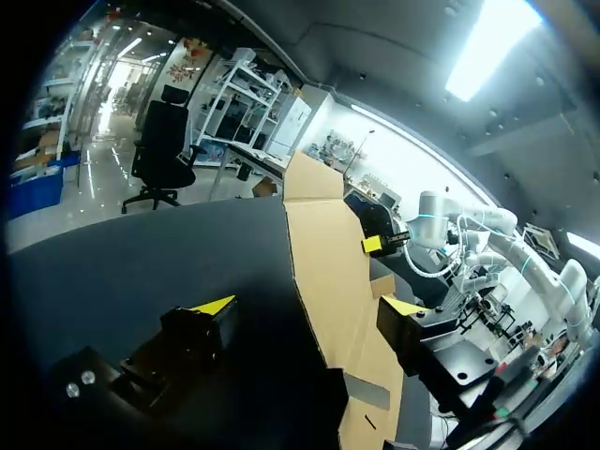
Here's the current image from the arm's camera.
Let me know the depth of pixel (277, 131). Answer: 3.47m.
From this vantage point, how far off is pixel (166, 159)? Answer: 1.26m.
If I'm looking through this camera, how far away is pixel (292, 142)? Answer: 4.24m.
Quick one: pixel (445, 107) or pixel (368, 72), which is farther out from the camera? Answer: Pixel (368, 72).
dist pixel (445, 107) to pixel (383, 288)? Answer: 4.35m.
